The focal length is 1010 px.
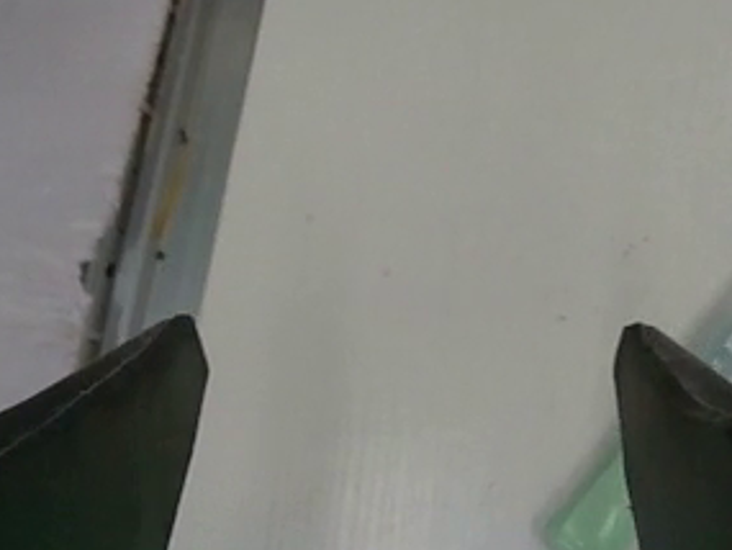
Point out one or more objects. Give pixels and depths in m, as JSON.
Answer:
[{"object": "green highlighter", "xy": [594, 525], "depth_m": 0.310}]

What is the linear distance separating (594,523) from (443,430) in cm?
6.2

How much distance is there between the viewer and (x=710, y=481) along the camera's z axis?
0.10 m

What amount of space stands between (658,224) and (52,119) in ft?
0.82

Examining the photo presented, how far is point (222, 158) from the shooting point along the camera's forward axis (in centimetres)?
40.7

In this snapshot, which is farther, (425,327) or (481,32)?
(481,32)

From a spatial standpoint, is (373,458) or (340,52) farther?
(340,52)

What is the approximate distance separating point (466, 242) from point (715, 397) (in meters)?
0.25

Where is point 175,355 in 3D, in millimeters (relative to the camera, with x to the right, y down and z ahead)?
(-26, 11, 143)

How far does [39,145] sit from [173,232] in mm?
69

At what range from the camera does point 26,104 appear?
43.1 centimetres

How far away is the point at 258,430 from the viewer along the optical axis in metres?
0.36

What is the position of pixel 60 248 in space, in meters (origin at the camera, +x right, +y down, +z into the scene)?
(-0.118, -0.011, 0.403)

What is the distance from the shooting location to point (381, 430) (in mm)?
351

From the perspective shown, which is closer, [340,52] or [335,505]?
[335,505]

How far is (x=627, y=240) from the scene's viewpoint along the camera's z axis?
34.9cm

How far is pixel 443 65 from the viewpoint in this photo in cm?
38.9

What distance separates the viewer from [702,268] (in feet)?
1.11
